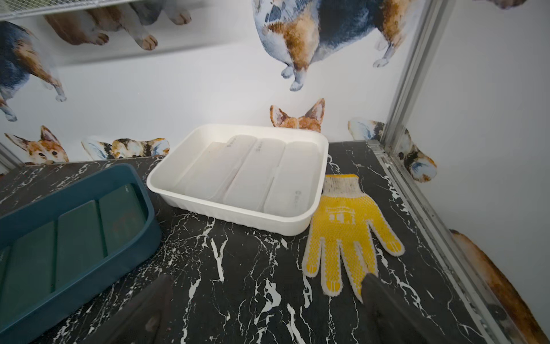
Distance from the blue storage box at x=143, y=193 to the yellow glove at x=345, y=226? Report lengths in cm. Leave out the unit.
38.0
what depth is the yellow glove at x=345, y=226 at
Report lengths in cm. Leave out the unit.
34.4
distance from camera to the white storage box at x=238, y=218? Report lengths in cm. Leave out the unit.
33.8
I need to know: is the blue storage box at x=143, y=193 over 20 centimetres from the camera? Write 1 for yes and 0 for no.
1
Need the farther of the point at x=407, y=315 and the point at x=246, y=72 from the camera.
point at x=246, y=72
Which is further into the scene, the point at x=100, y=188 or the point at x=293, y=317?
point at x=100, y=188
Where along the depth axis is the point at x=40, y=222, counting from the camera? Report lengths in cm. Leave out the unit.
39.5
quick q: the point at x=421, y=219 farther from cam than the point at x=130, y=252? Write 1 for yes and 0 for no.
1
